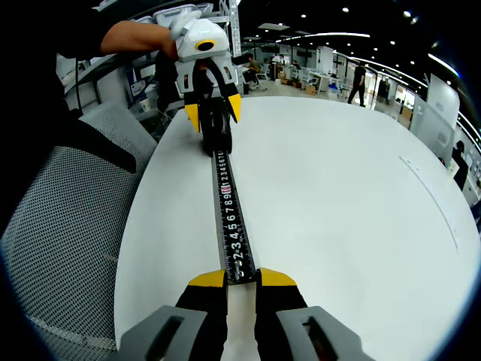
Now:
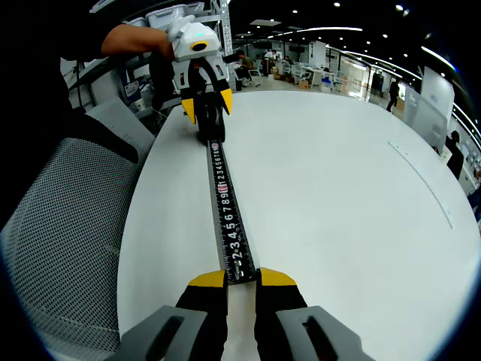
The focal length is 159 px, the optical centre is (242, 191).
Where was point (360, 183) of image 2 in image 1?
[371, 203]
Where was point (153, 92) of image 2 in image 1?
[159, 93]
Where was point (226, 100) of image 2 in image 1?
[234, 106]
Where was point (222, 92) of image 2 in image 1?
[230, 98]
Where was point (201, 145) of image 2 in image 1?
[206, 155]
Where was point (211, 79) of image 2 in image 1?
[218, 82]
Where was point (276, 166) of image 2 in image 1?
[284, 182]
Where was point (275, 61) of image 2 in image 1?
[282, 65]
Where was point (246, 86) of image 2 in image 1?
[253, 90]
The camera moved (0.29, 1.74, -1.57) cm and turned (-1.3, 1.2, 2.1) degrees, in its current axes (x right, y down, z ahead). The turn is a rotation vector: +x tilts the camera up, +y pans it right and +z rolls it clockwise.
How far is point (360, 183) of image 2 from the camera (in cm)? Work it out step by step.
Match in image 1: (371, 203)
Lens distortion: too large to triangulate
Depth by eye ≈ 18.5 cm
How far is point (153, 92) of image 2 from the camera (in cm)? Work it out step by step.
Match in image 1: (159, 93)
Lens distortion: too large to triangulate
Depth by eye ≈ 88.6 cm
